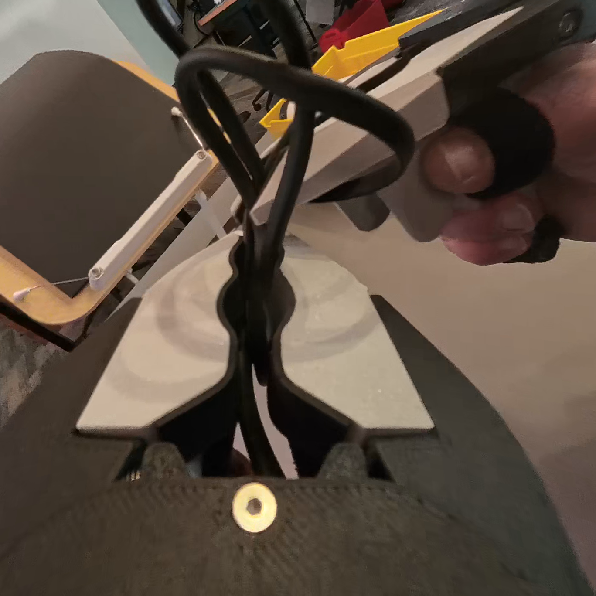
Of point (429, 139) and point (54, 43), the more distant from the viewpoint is point (54, 43).
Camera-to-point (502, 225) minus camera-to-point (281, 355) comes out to 8.1 cm.
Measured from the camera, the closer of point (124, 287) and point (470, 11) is point (470, 11).
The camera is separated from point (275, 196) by 9.8 cm.
